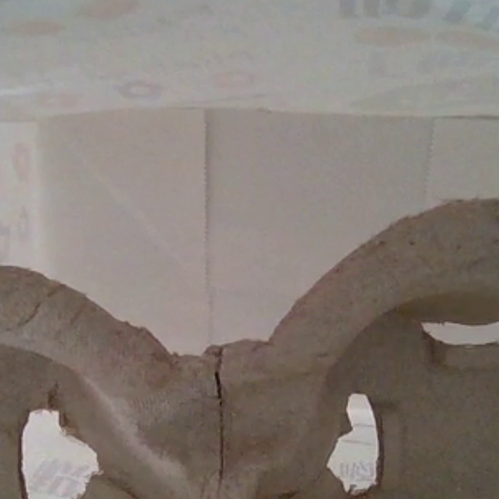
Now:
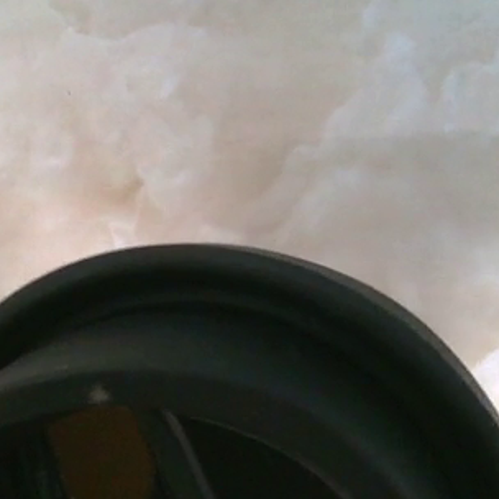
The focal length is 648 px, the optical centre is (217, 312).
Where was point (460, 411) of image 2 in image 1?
moved
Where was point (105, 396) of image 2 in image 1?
moved
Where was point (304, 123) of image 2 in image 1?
out of view
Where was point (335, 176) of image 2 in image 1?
out of view
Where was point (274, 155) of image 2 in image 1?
out of view
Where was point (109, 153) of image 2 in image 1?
out of view
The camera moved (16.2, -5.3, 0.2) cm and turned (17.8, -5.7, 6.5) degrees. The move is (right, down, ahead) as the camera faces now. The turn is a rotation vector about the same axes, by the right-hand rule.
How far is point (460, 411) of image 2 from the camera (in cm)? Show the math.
Same point in image 1: it moved, so can't triangulate
Depth by eye ≈ 7.9 cm
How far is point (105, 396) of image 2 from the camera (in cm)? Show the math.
Same point in image 1: it moved, so can't triangulate
Depth by eye ≈ 7.0 cm
